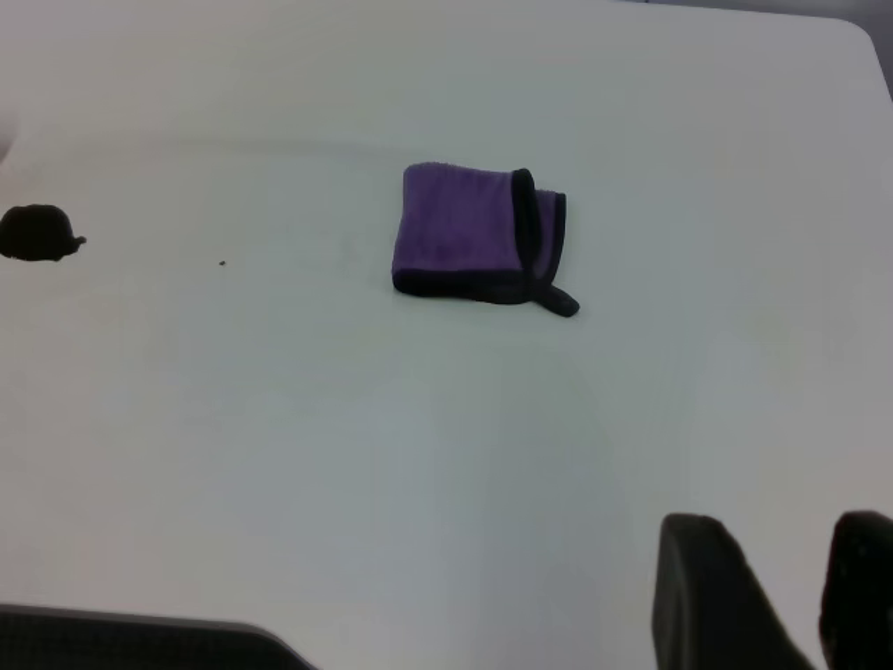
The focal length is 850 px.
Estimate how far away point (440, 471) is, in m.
0.511
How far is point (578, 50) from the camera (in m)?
0.726
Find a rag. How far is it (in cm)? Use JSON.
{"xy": [475, 235], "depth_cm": 59.4}
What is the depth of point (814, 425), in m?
0.535
